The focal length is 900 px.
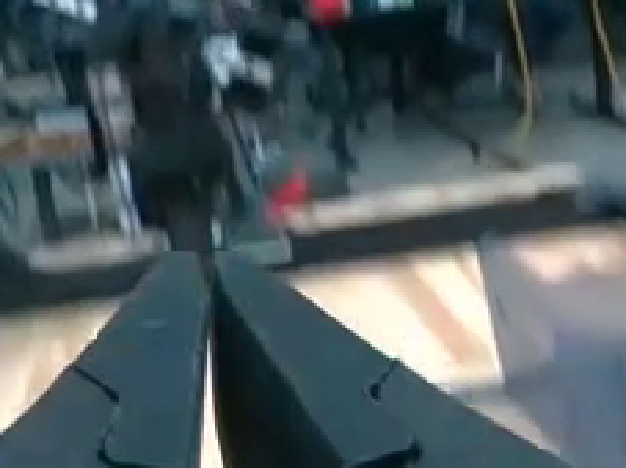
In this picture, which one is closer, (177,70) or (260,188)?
(177,70)

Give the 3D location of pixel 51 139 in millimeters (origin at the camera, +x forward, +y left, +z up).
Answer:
(1689, 509, 184)

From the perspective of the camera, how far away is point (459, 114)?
5.01 meters

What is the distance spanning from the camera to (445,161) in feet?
14.49

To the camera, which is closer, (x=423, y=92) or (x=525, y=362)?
(x=525, y=362)

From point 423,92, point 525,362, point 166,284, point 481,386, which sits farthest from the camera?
point 423,92

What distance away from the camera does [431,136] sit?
4841 millimetres

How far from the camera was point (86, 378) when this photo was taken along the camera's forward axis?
72 millimetres

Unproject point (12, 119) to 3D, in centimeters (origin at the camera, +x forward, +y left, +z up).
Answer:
(177.8, 62.1, 23.5)

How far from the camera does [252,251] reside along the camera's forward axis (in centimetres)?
78.5

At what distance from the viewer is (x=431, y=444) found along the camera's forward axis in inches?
2.66

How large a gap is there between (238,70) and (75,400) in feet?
1.80

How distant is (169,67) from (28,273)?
0.896 feet

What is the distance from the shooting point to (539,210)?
0.82 meters

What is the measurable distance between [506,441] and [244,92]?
0.55 metres

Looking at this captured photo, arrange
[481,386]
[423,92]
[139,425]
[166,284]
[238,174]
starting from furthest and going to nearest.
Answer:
1. [423,92]
2. [238,174]
3. [481,386]
4. [166,284]
5. [139,425]

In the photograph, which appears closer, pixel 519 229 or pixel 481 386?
pixel 481 386

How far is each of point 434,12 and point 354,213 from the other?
3.50 m

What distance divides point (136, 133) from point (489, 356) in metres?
0.32

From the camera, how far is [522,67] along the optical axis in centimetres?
465.0

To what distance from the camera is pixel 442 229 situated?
808mm

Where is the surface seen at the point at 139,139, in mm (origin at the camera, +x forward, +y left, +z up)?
(724, 143, 78)
